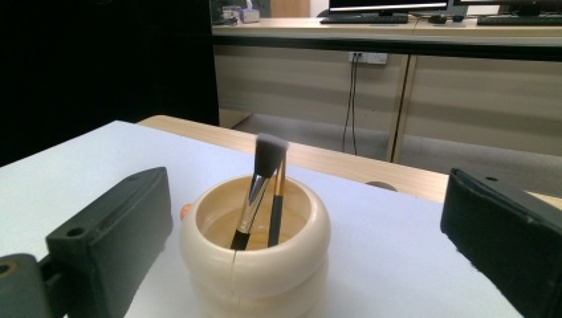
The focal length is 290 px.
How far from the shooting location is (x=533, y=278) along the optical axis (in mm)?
62

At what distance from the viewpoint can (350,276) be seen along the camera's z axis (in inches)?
10.18

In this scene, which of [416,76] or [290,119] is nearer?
[416,76]

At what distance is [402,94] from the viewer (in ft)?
4.487

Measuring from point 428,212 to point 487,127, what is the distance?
4.051ft

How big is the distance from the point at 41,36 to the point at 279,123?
3.911 ft

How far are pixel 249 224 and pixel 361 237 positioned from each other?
13.6 cm

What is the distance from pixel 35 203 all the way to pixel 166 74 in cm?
112.0

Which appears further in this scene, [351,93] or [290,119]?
[290,119]

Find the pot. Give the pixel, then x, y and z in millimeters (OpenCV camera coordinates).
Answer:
(256,264), at (-13, 59, 158)

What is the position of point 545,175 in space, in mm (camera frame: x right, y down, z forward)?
(1180, 78, 1273)

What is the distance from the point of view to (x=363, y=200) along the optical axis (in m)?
0.349

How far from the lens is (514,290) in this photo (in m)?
0.067

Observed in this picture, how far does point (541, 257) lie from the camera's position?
60mm

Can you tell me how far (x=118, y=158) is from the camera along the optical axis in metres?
0.465

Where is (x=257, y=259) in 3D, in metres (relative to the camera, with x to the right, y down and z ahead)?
(-0.013, 0.056, 0.159)

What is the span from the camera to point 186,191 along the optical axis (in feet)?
1.249

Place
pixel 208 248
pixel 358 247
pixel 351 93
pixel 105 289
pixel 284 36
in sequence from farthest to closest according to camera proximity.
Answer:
pixel 351 93
pixel 284 36
pixel 358 247
pixel 208 248
pixel 105 289
